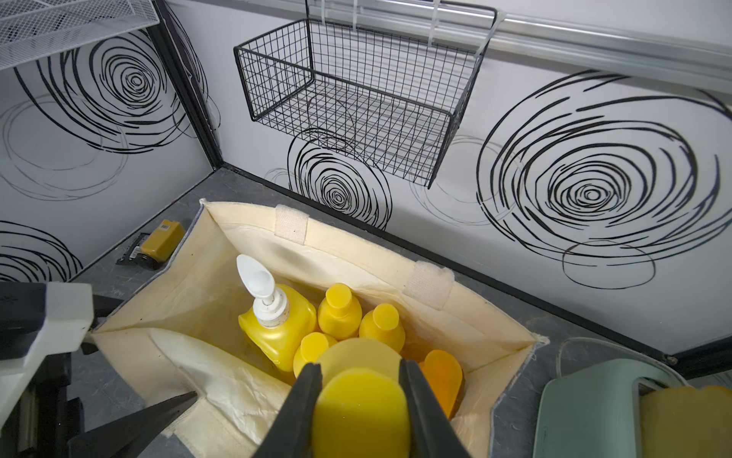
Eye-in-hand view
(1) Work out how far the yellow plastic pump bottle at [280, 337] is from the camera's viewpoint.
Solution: Approx. 10.7 in.
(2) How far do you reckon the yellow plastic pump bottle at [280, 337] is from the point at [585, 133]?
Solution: Approx. 18.2 in.
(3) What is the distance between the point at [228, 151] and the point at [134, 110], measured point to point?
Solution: Approx. 9.2 in.
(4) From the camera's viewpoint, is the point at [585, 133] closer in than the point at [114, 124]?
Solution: Yes.
